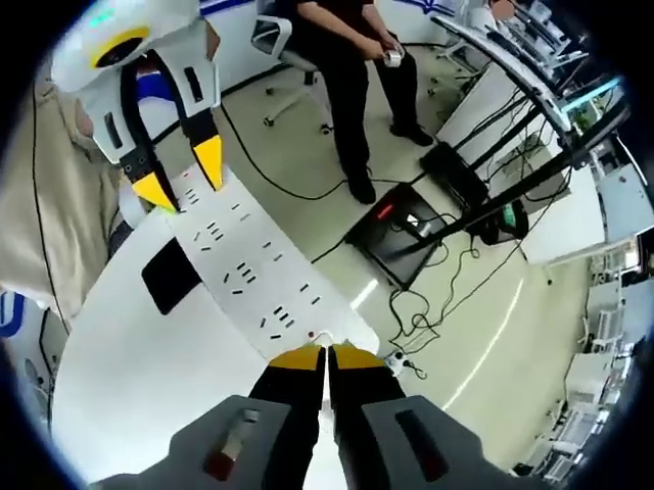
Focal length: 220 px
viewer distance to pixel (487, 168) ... 105.4 centimetres
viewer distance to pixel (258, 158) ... 101.5 centimetres
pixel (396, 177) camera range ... 109.2 centimetres
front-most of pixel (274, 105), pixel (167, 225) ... Pixel (167, 225)
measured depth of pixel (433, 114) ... 126.1 centimetres
